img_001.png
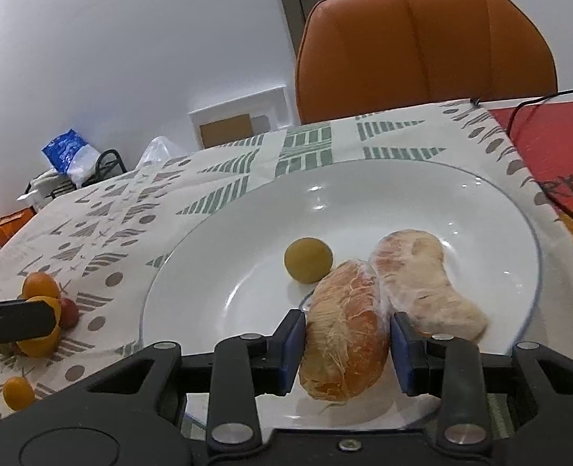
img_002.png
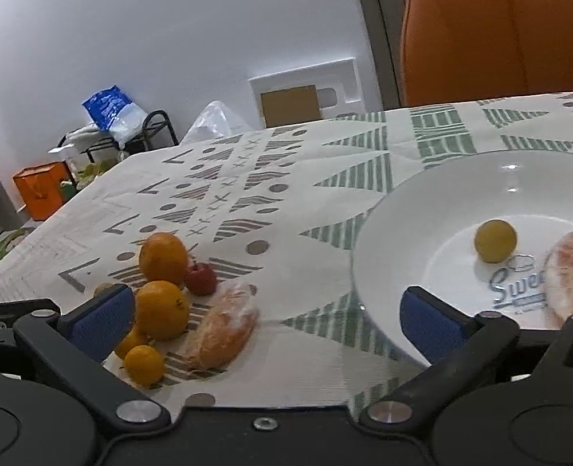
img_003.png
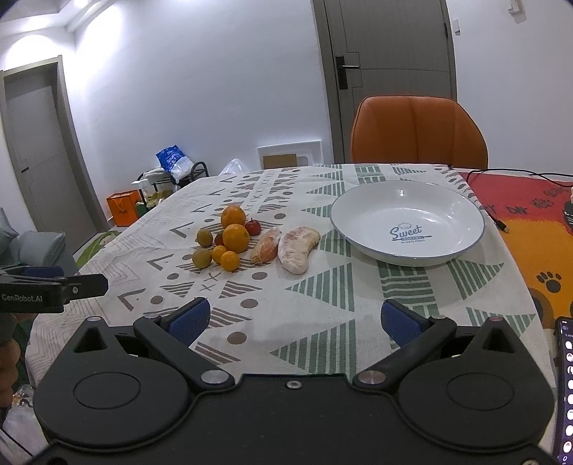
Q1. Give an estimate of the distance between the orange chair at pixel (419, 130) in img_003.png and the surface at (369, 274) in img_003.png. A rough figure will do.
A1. 721 millimetres

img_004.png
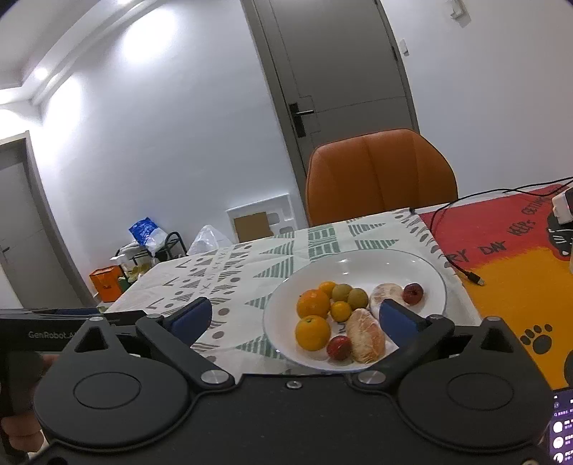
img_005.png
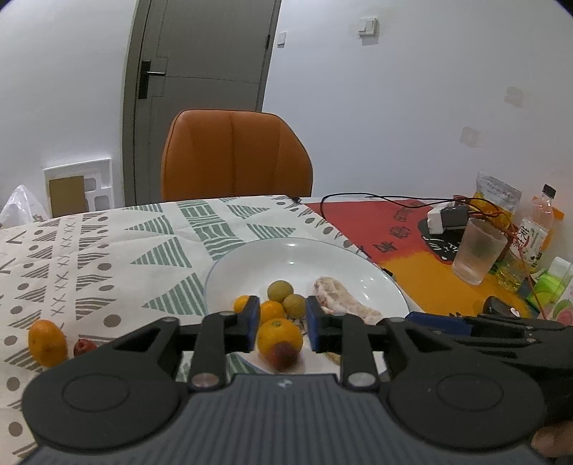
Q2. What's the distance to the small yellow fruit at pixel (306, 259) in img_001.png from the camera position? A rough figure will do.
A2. 229 millimetres

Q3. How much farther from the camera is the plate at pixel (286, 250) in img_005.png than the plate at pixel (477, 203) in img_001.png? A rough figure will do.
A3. 125 millimetres

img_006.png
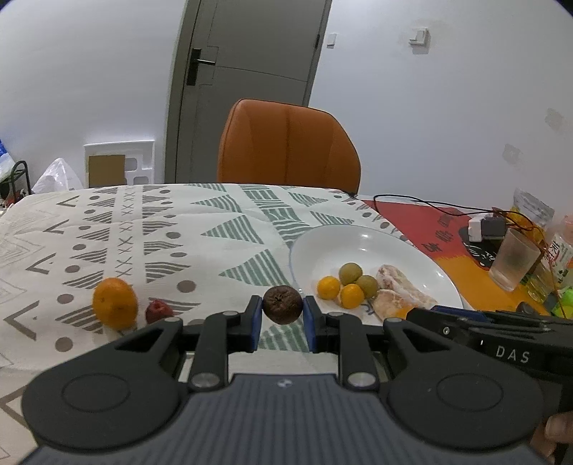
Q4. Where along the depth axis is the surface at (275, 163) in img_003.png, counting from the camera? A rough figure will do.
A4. 1880 millimetres

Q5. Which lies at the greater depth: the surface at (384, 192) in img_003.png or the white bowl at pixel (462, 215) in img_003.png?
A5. the surface at (384, 192) in img_003.png

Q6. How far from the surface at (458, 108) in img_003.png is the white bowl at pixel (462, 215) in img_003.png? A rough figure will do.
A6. 658 millimetres

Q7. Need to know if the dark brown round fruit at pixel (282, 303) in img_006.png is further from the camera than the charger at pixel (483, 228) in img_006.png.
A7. no

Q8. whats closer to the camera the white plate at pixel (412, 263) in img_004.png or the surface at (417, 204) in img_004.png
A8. the white plate at pixel (412, 263) in img_004.png

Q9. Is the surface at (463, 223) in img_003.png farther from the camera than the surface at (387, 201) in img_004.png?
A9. no

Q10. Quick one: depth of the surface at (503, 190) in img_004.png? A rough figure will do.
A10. 505 millimetres

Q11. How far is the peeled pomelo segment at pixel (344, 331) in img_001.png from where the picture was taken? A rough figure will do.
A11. 128 millimetres

